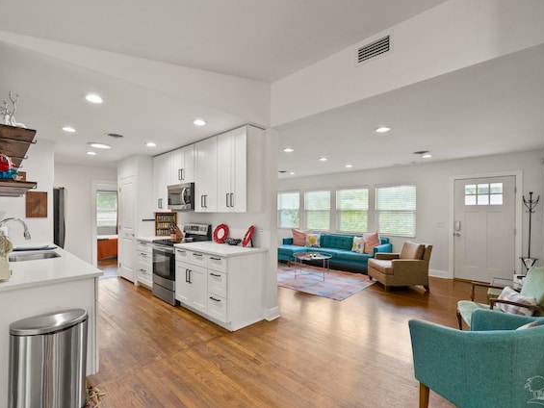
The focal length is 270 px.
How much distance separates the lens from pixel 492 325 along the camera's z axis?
1.88 meters

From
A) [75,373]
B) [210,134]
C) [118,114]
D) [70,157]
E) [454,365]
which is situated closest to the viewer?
[454,365]

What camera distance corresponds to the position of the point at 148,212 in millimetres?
5249

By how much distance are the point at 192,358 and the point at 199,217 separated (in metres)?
2.59

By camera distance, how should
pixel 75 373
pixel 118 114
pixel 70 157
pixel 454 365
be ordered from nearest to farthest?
pixel 454 365, pixel 75 373, pixel 118 114, pixel 70 157

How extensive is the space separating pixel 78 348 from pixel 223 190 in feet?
7.44

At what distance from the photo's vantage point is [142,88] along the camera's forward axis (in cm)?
236

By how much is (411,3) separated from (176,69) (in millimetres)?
1963

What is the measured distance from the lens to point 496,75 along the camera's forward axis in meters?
2.02

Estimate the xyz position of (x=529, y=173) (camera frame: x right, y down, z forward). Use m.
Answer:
(4.50, -0.53, 4.81)

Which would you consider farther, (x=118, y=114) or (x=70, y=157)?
(x=70, y=157)

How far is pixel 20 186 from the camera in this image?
1856 millimetres

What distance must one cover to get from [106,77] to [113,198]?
25.3 ft

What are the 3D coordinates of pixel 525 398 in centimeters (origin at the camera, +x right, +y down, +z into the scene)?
(120, 93, 130)

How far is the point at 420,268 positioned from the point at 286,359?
3.36 metres

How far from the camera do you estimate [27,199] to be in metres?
3.97

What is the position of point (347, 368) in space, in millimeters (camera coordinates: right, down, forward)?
(658, 1439, 2399)

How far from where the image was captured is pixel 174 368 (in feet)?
7.79

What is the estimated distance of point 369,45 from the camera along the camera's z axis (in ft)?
7.49

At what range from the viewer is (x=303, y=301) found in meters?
4.17

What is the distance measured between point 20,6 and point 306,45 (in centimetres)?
194

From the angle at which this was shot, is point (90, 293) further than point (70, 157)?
No

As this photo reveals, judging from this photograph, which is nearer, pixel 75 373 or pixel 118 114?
pixel 75 373
